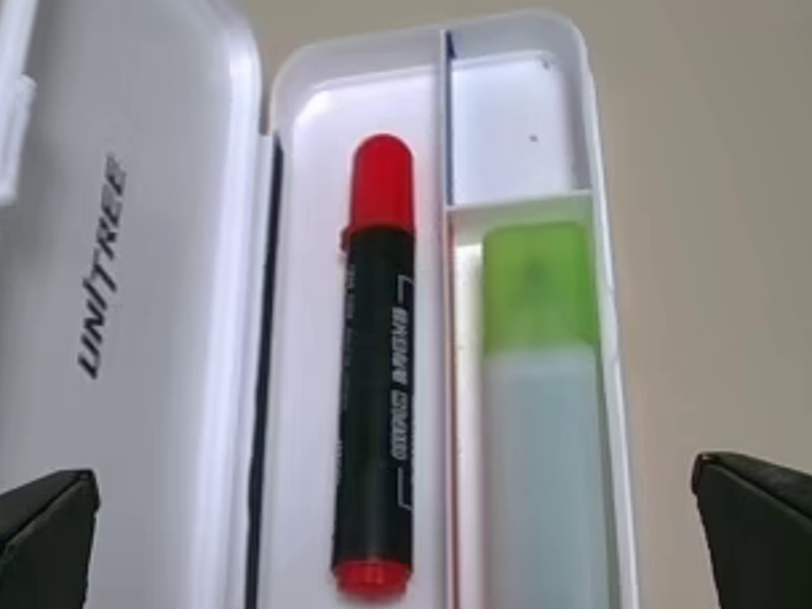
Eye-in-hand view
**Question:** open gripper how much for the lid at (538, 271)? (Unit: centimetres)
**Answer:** 2.6 cm

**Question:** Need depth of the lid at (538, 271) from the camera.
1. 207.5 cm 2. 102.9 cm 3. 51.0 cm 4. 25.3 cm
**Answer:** 4.

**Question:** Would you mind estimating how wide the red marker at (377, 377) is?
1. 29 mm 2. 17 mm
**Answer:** 2.

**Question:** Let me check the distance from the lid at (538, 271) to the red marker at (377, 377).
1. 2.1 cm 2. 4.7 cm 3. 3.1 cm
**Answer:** 2.

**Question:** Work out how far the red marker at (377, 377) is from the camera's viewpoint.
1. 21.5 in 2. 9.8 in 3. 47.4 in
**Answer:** 2.

